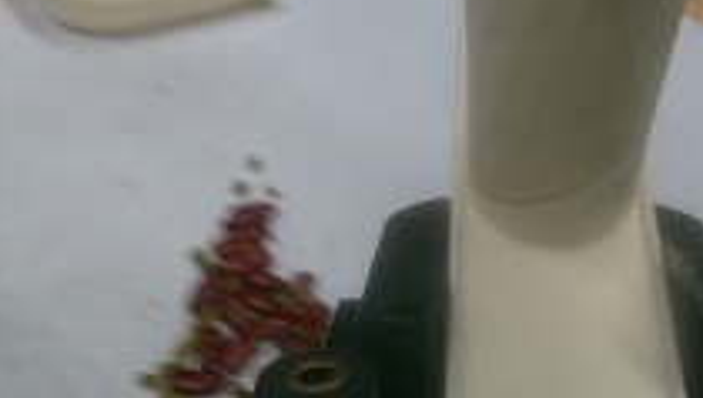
From the lens, point 657,265 is about 8.6 centimeters away.
Point 95,61 sits 34.4 centimeters from the camera.
The actual distance between point 95,61 and point 681,108 is close to 26.7 centimeters.
The depth of point 71,162 is 29.2 centimeters.
Between point 681,108 and point 557,342, the object deeper in the scene is point 681,108.
The picture puts point 617,128 at a depth of 8.7 centimeters.
Point 600,75 has a depth from the camera of 7.9 centimeters.
